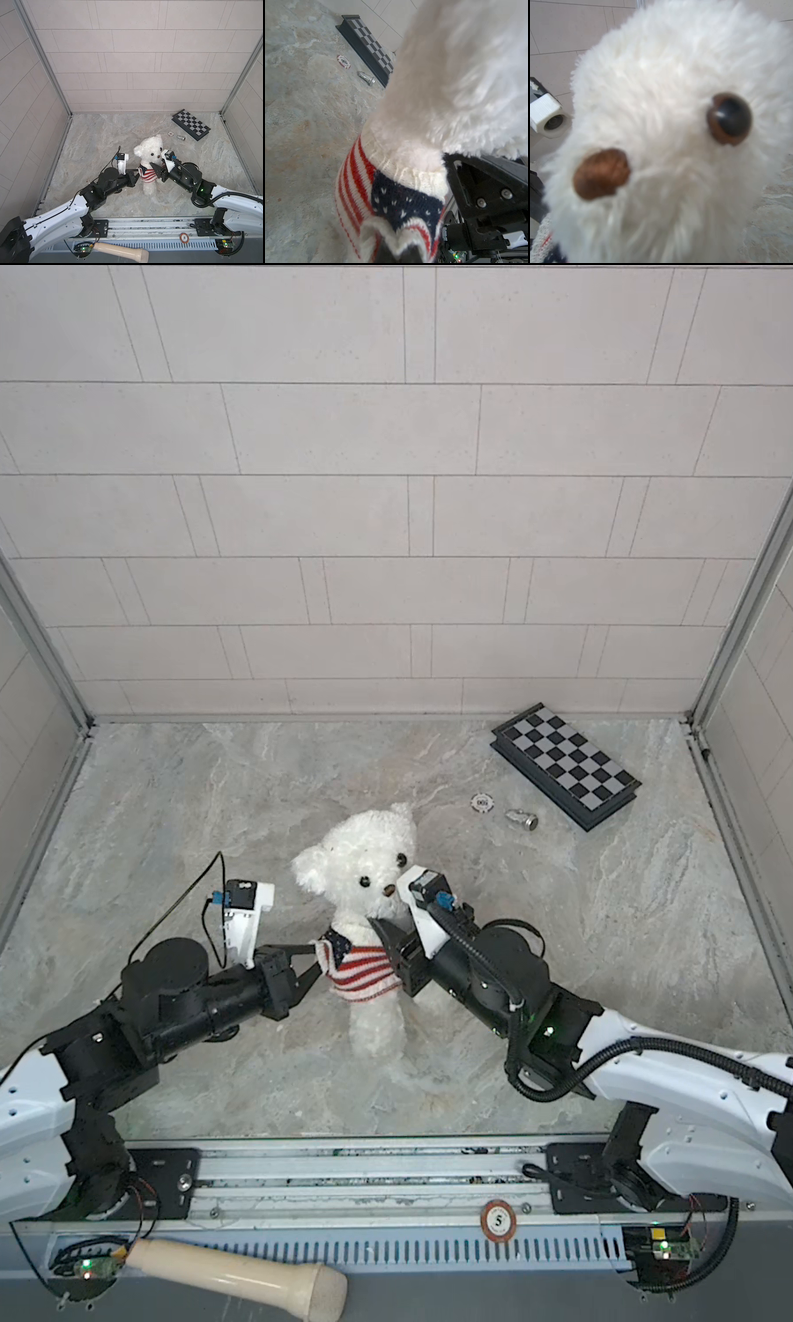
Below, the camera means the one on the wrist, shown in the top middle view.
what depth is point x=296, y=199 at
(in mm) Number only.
206
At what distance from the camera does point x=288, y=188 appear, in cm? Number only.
20
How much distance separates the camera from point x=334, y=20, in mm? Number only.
497
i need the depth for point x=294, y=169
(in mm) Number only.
221
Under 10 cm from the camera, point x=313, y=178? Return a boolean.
False
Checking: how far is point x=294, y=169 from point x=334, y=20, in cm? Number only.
48
